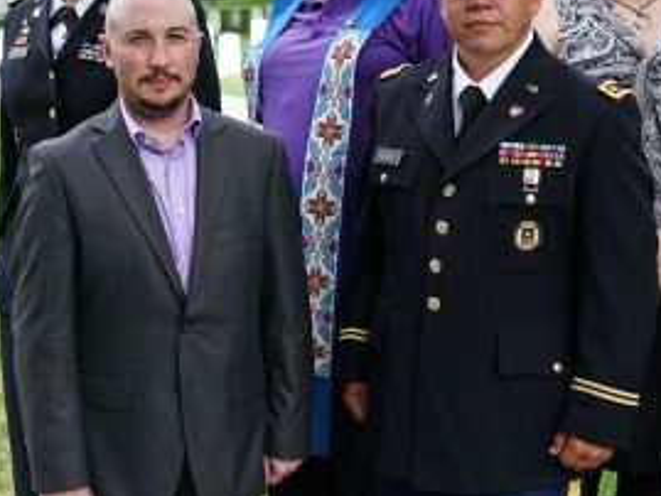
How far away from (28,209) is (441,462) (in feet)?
3.31

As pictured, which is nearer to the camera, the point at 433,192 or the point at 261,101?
the point at 433,192

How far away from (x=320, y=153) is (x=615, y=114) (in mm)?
792

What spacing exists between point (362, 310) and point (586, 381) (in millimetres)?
557

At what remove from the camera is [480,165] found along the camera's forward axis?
288cm

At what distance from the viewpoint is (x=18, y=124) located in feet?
11.5

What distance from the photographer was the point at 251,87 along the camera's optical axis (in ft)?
11.7

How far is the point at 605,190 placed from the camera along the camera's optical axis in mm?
2824

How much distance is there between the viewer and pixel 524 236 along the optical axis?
113 inches

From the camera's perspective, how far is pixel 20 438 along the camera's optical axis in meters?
3.48

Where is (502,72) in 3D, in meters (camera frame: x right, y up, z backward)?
(0.36, 0.37, -2.92)

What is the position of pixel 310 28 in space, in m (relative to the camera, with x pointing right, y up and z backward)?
(-0.05, 0.54, -3.44)

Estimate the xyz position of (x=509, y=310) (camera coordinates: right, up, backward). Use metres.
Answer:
(0.38, -0.13, -2.89)

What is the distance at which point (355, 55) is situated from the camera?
3.31 m

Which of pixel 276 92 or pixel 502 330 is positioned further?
pixel 276 92

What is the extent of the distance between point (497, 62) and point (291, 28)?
74 centimetres

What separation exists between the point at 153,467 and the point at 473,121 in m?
1.01

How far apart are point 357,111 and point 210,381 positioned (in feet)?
2.49

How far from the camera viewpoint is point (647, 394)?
3.35 metres

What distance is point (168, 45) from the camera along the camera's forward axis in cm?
293
